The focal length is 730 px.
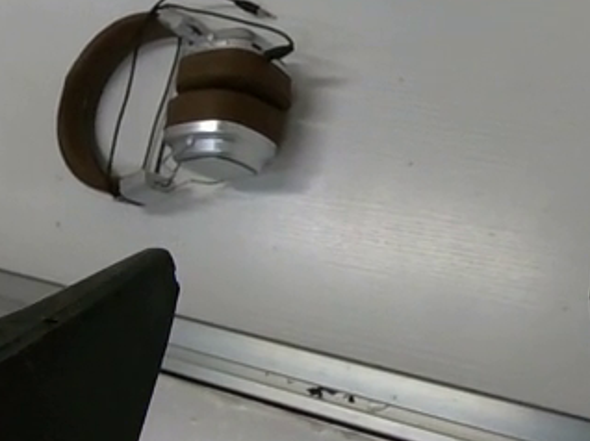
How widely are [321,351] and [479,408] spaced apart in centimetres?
11.4

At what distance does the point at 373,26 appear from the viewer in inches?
20.74

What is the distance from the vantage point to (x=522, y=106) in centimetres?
46.3

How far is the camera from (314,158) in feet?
1.74

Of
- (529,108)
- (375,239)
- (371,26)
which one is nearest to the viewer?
(529,108)

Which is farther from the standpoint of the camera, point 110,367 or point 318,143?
point 318,143

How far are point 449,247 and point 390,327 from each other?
0.213ft

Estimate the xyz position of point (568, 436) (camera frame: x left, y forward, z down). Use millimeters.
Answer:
(-159, 414, 127)

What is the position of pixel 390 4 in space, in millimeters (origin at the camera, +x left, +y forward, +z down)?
(-70, 524, -159)

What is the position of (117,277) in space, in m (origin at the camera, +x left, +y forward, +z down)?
(0.030, 0.131, 0.009)

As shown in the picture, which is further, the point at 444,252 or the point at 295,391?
the point at 295,391

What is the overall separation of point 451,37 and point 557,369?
0.23m

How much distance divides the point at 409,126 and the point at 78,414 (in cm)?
41.0

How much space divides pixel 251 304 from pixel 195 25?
0.715ft

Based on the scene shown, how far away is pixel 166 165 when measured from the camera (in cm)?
59.1

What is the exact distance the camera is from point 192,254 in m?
0.56

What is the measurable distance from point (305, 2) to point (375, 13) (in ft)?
0.20

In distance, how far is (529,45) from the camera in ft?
1.53

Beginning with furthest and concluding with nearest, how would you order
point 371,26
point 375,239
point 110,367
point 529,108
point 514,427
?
1. point 371,26
2. point 375,239
3. point 529,108
4. point 514,427
5. point 110,367

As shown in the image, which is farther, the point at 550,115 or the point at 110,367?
the point at 550,115

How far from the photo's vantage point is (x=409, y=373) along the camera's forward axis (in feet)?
1.54

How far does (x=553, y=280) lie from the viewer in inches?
17.06

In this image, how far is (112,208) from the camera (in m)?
0.61
